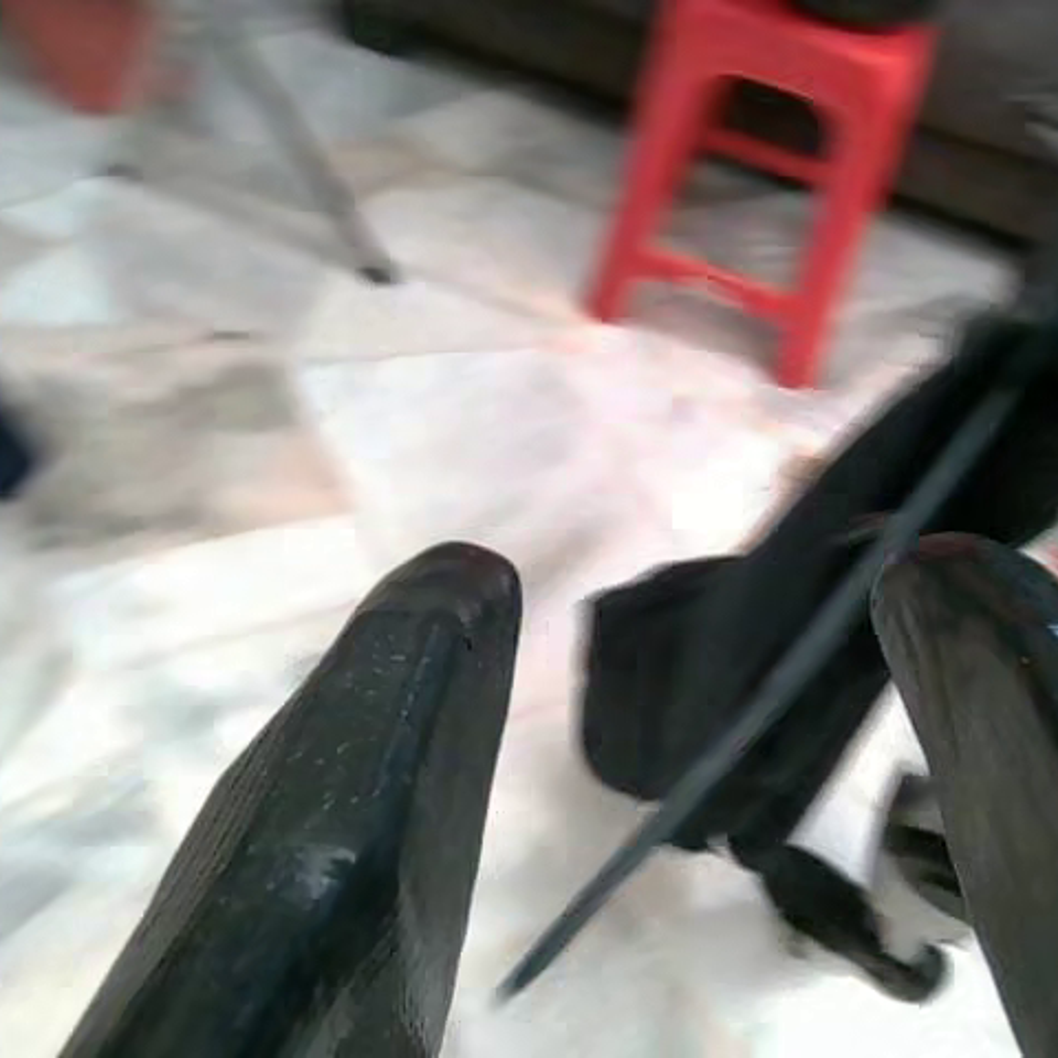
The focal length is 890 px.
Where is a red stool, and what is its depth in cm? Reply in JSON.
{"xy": [865, 78], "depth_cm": 97.2}
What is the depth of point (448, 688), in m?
0.069
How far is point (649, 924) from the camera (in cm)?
83.2
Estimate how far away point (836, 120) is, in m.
1.020
